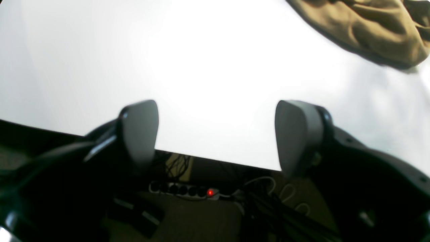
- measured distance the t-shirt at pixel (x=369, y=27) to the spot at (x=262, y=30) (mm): 137
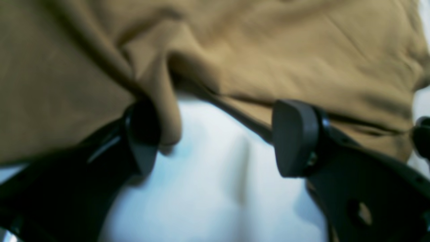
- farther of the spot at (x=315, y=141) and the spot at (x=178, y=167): spot at (x=178, y=167)
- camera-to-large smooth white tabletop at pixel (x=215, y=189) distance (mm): 118
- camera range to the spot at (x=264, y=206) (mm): 132
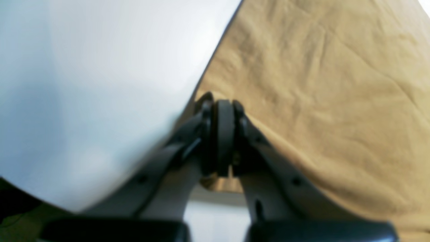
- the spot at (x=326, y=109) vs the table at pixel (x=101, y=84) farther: spot at (x=326, y=109)
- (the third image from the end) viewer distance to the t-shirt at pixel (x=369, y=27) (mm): 226
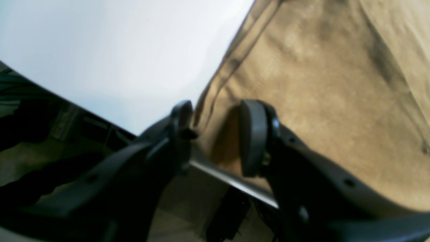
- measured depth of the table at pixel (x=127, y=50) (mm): 111
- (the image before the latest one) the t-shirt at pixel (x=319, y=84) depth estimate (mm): 180
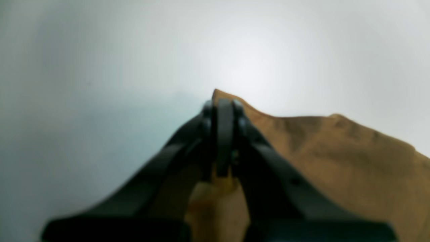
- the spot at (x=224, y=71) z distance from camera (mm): 140
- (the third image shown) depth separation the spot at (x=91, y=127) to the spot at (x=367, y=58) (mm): 77
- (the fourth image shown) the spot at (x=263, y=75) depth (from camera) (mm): 117
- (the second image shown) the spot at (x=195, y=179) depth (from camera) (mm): 114
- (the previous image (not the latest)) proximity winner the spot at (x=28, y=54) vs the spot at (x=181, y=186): spot at (x=28, y=54)
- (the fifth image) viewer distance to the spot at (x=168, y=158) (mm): 72
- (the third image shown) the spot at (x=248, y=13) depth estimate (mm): 158
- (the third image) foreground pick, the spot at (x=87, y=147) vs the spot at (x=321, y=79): spot at (x=87, y=147)
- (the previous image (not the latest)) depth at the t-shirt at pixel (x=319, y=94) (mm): 127
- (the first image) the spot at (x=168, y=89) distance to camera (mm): 197
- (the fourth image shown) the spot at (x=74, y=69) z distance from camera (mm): 108
